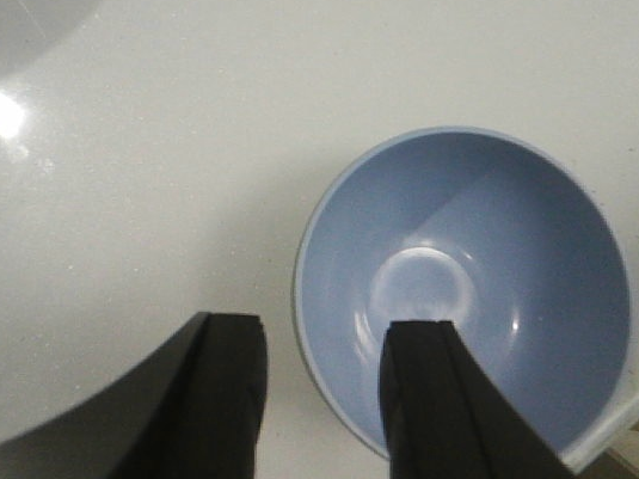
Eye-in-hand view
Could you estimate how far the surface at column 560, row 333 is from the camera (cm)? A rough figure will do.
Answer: 25 centimeters
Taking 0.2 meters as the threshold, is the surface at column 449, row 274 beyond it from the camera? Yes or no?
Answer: Yes
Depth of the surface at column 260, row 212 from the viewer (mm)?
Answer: 291 millimeters
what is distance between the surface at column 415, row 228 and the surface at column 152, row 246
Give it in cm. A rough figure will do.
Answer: 13 centimeters
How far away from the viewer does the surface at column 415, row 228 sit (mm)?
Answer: 277 millimeters
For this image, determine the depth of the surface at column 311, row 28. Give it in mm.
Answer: 307 millimeters
